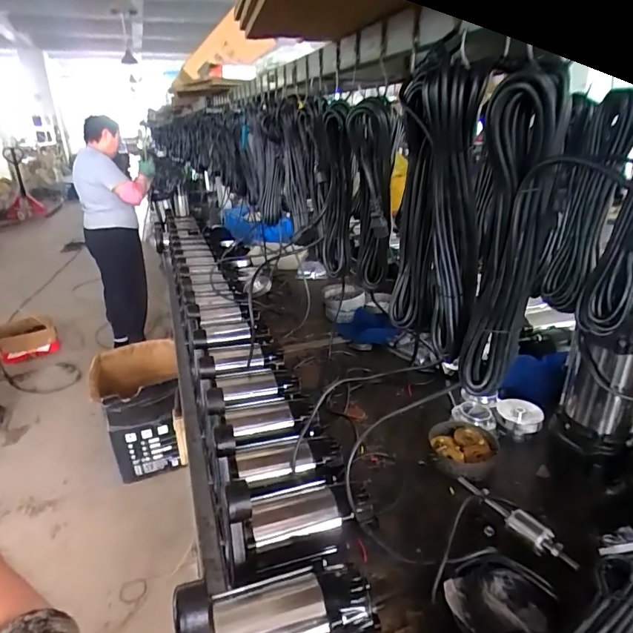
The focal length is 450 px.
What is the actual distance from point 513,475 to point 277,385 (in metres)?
0.516

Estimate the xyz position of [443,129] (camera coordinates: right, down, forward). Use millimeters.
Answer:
(148, -218, 522)

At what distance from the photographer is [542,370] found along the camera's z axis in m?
1.073

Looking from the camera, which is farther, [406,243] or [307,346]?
[307,346]

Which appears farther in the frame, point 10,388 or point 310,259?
point 10,388

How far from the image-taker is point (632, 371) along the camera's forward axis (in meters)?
0.750

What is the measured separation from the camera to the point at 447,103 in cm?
49.4

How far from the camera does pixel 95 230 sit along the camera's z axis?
2.414 metres

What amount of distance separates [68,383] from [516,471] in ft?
8.032

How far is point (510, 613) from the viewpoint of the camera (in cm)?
56.4

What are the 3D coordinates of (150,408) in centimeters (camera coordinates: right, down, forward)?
(-65.2, 36.1, 175.3)

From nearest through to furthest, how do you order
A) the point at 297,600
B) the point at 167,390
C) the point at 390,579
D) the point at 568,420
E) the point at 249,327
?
the point at 297,600, the point at 390,579, the point at 568,420, the point at 249,327, the point at 167,390

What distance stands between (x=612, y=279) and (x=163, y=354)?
177.7 centimetres

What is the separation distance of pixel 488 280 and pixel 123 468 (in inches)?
72.22

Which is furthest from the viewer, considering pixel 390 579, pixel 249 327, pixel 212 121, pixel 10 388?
pixel 10 388

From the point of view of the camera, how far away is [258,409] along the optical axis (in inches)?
35.91

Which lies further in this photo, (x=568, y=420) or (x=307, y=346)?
(x=307, y=346)

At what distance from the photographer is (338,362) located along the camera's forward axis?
3.929ft

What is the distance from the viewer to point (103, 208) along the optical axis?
2317 mm

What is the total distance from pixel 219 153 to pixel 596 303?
5.697 ft

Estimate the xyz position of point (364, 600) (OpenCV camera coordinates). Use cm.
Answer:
(5.9, 35.1, 55.4)

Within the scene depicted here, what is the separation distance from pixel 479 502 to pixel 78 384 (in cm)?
239.8

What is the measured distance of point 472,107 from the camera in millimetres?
493
